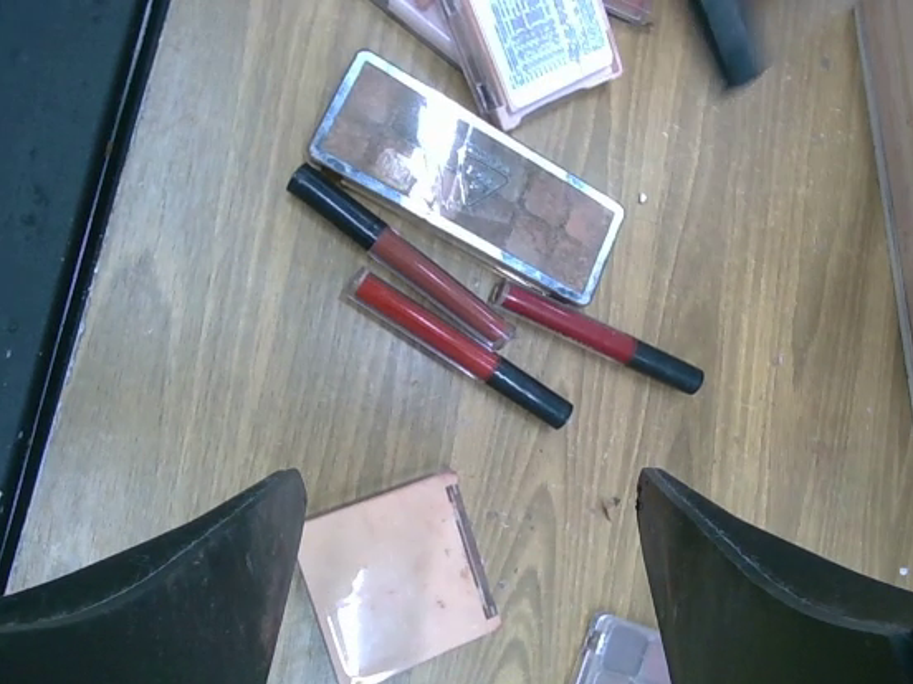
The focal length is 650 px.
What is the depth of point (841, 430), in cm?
33.9
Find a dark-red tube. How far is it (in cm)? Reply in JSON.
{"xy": [513, 298], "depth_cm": 27.0}
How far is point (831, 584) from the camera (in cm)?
8.1
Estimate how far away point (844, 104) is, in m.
0.35
